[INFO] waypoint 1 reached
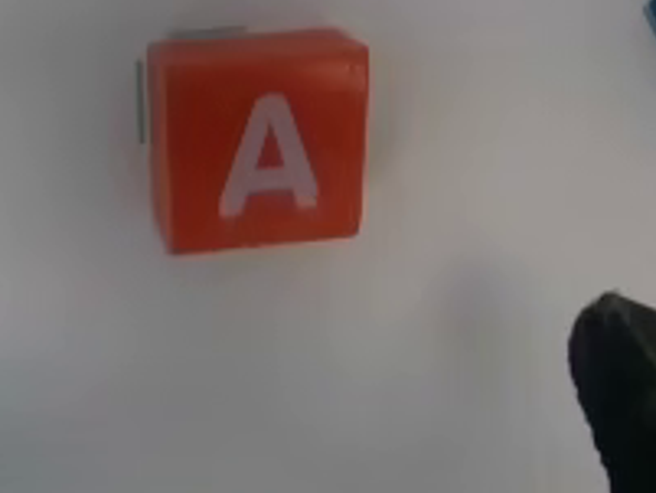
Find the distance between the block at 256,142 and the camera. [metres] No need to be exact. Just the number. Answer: 0.16
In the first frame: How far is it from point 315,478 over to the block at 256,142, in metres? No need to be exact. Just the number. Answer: 0.08
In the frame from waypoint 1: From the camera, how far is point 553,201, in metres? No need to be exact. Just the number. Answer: 0.20
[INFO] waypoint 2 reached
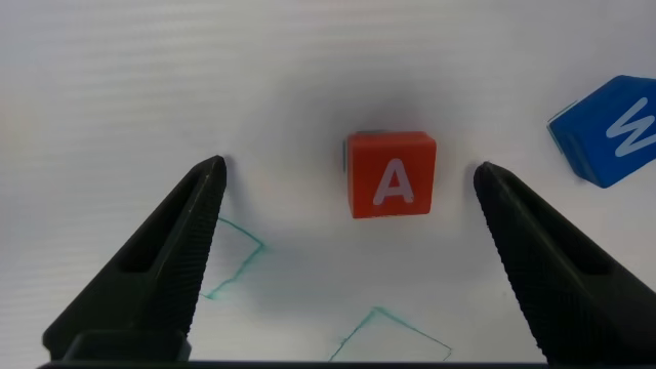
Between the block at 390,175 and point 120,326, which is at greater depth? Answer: block at 390,175
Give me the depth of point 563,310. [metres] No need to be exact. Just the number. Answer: 0.08
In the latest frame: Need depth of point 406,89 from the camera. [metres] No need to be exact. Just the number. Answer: 0.12
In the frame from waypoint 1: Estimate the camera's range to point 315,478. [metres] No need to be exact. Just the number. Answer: 0.20
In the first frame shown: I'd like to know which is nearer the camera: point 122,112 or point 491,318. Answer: point 122,112
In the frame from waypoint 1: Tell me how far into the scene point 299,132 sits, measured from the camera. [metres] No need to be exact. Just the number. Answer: 0.16
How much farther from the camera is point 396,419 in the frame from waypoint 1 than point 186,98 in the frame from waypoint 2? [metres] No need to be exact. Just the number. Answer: 0.09
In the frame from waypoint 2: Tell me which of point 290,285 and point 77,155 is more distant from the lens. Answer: point 290,285
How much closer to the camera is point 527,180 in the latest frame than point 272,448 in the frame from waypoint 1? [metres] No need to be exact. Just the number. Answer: 0.06
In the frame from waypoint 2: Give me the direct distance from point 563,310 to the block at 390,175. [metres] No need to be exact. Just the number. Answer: 0.06
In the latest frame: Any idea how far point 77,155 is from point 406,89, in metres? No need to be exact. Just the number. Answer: 0.13
